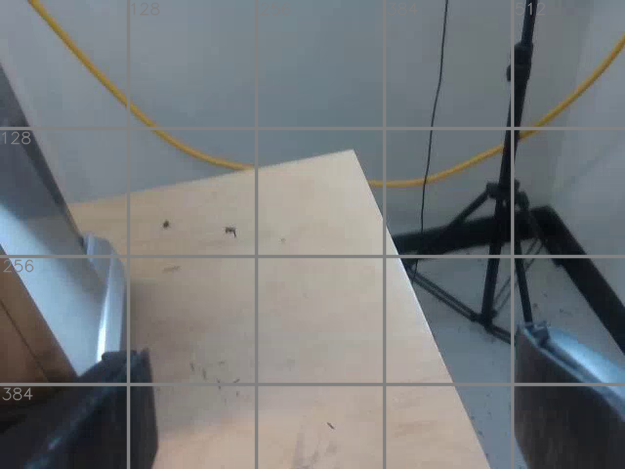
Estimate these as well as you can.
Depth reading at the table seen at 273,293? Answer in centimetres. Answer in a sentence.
The depth of the table seen at 273,293 is 55.4 centimetres.
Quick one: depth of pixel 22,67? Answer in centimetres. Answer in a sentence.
Measured from the camera, pixel 22,67 is 105.4 centimetres away.
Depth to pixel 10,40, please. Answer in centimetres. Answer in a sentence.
From the lens, pixel 10,40 is about 101.9 centimetres away.
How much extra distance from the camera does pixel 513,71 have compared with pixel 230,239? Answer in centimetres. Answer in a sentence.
How much farther pixel 513,71 is than pixel 230,239 from the camera: 38.7 centimetres.
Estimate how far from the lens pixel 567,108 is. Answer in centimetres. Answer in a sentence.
Measured from the camera, pixel 567,108 is 141.8 centimetres away.
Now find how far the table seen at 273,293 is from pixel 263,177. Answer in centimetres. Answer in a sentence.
distance from pixel 263,177 to the table seen at 273,293 is roughly 18.6 centimetres
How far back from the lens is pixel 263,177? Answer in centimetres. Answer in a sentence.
The photo places pixel 263,177 at a depth of 69.1 centimetres.
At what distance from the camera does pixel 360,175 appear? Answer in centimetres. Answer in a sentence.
The distance between the lens and pixel 360,175 is 67.7 centimetres.
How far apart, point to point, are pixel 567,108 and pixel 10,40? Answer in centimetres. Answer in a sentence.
The actual distance between pixel 567,108 and pixel 10,40 is close to 117.9 centimetres.
